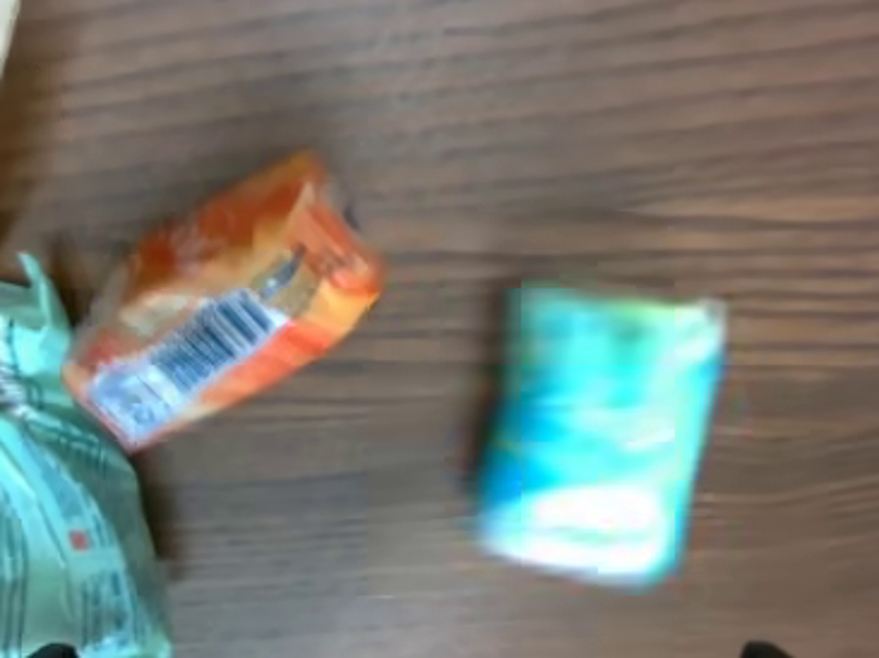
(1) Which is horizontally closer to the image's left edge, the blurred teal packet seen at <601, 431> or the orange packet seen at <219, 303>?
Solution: The orange packet
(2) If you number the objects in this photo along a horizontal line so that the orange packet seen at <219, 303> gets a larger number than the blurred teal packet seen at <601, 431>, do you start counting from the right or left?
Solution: Right
